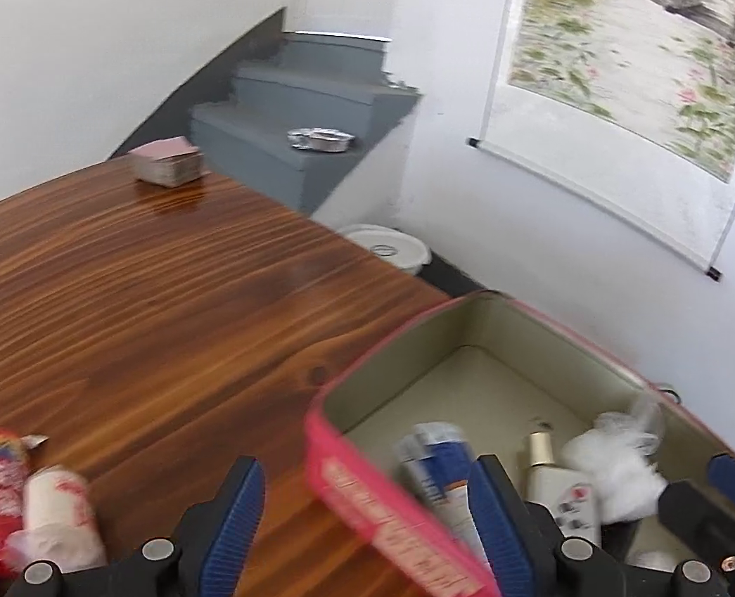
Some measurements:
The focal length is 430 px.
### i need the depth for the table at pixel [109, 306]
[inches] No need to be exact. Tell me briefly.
The camera sees the table at pixel [109, 306] at a depth of 13 inches.

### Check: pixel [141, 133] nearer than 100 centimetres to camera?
no

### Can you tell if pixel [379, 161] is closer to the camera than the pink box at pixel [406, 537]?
no

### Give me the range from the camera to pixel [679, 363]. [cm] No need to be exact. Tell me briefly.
From the lens, pixel [679, 363] is about 95 centimetres away.

